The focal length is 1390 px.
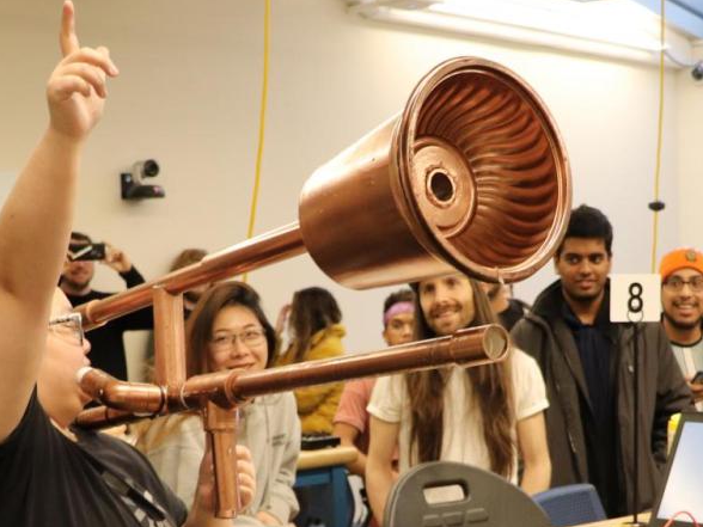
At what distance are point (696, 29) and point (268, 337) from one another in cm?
628

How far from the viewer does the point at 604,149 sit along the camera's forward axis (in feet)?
28.9

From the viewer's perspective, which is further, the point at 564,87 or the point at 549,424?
the point at 564,87

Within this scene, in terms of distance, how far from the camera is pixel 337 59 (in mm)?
7468

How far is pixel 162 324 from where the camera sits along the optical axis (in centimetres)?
119

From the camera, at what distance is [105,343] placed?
19.6ft

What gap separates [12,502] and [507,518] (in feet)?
5.86

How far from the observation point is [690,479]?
111 inches

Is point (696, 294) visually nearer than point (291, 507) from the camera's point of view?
No

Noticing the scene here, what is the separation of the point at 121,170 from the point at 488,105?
18.7 ft

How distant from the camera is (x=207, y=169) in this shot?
22.8 ft

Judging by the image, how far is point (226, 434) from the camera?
3.85ft

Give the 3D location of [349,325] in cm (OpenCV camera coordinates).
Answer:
(-1, 33, 741)

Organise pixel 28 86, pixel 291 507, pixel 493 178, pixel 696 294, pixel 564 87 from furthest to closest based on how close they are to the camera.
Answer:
pixel 564 87 → pixel 28 86 → pixel 696 294 → pixel 291 507 → pixel 493 178

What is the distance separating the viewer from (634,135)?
356 inches

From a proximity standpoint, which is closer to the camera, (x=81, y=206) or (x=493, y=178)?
(x=493, y=178)

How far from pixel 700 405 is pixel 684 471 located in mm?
1823

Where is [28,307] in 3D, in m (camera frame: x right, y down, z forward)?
(-0.27, 0.04, 1.18)

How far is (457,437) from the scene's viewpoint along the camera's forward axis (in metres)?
3.76

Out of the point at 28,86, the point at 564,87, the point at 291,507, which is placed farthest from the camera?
the point at 564,87

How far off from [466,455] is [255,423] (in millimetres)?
590

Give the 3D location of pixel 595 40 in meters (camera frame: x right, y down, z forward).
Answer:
(1.52, -1.39, 8.60)

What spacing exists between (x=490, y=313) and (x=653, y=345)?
56 centimetres
